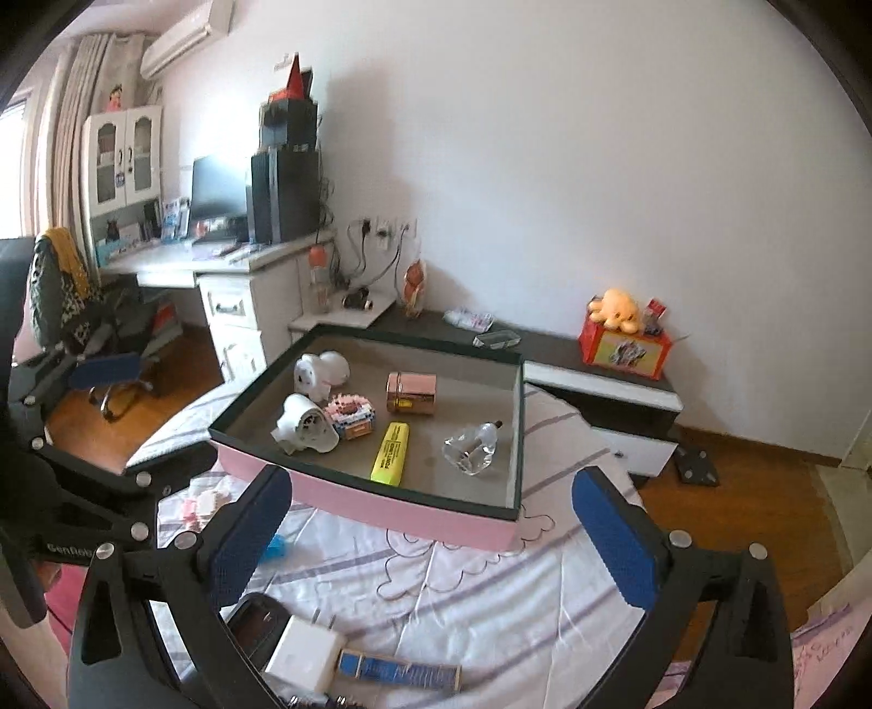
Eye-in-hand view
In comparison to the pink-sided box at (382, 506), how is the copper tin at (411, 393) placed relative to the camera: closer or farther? farther
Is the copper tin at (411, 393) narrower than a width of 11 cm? yes
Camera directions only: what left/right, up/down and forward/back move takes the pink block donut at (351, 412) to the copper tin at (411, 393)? right 6.3 cm, then up 1.9 cm, then forward 0.9 cm
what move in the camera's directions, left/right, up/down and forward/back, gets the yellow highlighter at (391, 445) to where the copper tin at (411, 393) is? right 1.9 cm, then up 4.9 cm, then forward 3.3 cm
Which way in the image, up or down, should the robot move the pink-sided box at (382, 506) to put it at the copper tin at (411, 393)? up
